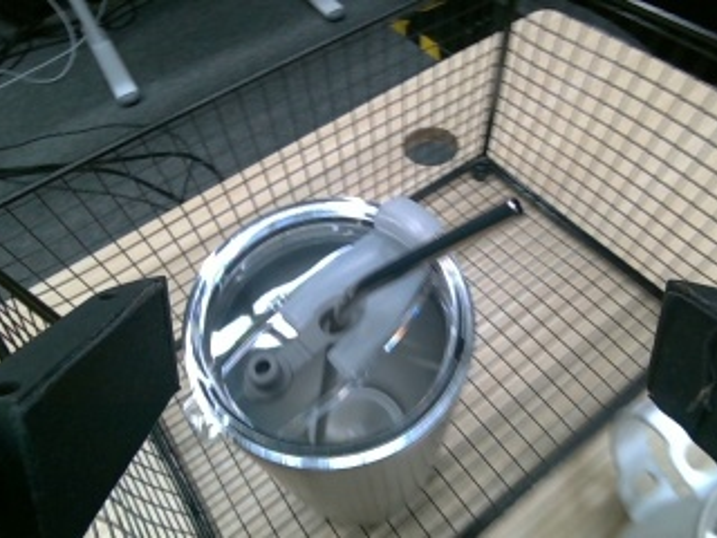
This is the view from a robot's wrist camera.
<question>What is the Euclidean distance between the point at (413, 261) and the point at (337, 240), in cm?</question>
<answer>3.5 centimetres</answer>
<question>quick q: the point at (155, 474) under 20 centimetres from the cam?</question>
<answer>no</answer>
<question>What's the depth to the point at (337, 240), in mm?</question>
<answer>169 millimetres</answer>
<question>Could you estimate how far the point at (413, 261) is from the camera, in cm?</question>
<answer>14.4 centimetres</answer>
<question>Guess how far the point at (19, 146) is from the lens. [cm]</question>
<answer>144.3 centimetres</answer>
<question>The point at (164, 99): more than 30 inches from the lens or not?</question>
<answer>yes</answer>
